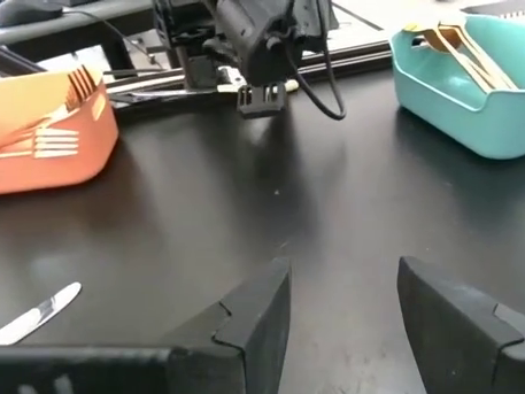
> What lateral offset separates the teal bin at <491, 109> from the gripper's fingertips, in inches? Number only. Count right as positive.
5.8
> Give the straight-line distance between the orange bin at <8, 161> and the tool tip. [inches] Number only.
15.5
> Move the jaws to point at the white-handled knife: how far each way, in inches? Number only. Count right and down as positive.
-8.6, 4.6
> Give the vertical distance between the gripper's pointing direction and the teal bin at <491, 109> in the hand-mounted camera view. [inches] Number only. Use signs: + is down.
-0.9
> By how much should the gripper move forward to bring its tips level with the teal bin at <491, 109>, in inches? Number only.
9.5
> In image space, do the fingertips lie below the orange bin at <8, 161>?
yes
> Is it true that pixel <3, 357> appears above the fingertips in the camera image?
no
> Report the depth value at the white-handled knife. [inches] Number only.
10.8
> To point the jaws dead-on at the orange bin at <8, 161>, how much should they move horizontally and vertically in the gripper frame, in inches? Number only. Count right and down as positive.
-11.9, 1.1
